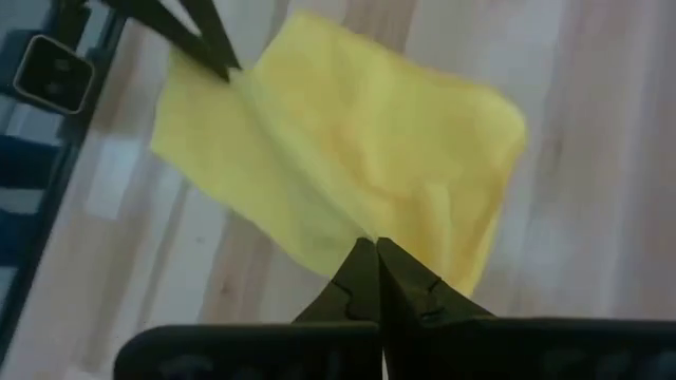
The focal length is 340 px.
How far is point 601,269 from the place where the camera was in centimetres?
18.6

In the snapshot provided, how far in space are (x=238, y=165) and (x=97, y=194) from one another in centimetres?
12.7

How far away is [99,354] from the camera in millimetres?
237

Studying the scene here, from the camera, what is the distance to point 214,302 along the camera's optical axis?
228 mm

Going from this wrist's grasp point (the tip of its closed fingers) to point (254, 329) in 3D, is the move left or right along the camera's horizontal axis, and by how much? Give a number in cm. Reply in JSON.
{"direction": "left", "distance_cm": 1.9}

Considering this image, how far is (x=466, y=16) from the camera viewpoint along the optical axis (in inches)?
9.00

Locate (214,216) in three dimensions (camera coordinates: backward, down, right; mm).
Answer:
(-240, 18, -87)

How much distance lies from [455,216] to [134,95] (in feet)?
0.842

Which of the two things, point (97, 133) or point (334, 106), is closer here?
point (334, 106)

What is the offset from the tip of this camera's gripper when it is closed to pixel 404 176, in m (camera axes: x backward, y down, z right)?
(-0.100, -0.027, 0.029)

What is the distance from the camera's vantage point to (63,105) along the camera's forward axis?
9.92 inches

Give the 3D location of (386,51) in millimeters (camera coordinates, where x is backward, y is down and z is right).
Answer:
(-233, -96, 32)

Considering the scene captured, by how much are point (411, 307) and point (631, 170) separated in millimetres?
201

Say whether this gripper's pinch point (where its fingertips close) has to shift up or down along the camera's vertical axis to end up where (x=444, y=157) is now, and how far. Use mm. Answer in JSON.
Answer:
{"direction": "up", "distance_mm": 39}

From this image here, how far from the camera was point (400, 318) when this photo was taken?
2.82 inches

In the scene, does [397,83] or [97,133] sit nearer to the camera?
[397,83]

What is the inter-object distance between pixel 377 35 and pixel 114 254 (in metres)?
0.247

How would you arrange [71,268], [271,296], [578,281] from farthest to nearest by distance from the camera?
1. [71,268]
2. [271,296]
3. [578,281]

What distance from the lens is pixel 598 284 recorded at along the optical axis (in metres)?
0.185

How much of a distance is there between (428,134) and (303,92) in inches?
3.47

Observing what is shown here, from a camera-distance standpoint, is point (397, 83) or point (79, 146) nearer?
point (397, 83)

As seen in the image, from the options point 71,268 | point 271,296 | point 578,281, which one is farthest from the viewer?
point 71,268

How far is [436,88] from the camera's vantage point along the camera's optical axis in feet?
0.714

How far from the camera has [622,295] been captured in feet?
0.598

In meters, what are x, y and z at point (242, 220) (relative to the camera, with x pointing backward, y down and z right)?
(-0.235, 0.020, -0.067)

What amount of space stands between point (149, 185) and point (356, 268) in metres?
0.227

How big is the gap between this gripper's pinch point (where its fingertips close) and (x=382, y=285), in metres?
0.026
